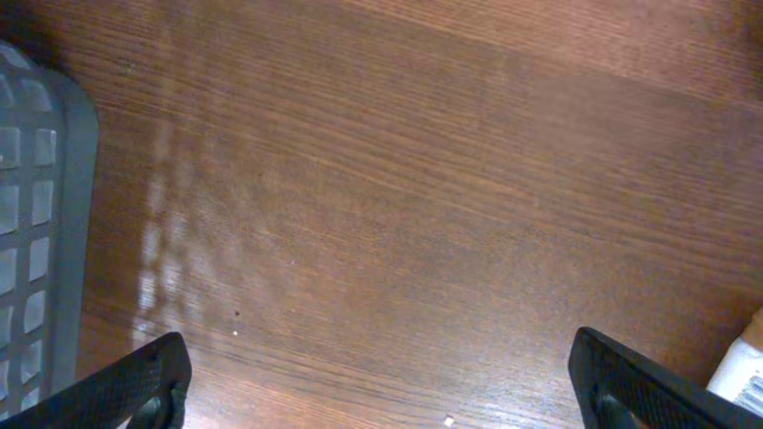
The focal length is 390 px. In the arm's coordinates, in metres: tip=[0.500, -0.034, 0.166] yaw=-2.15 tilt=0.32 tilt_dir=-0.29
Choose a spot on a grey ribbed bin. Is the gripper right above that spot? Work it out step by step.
Grey ribbed bin: pixel (49, 120)
Spot straight below the gripper: (405, 226)
Error right in the picture ≈ -0.209 m
Error up in the picture ≈ 0.067 m
Picture right, in the arm's axes = (cos(yaw), sin(yaw)) = (cos(-2.15), sin(-2.15)) = (-0.547, -0.837)
Picture up, in the arm's axes = (-sin(yaw), cos(yaw)) = (0.837, -0.547)
Move = error right × picture right + error up × picture up = -0.209 × (-0.547, -0.837) + 0.067 × (0.837, -0.547) = (0.170, 0.138) m
Target = tip + move = (0.500, -0.034) + (0.170, 0.138) = (0.670, 0.104) m
Length of the move = √(0.170² + 0.138²) = 0.219 m
Lined up (within 0.02 m)? 0.219 ≥ 0.02, so no
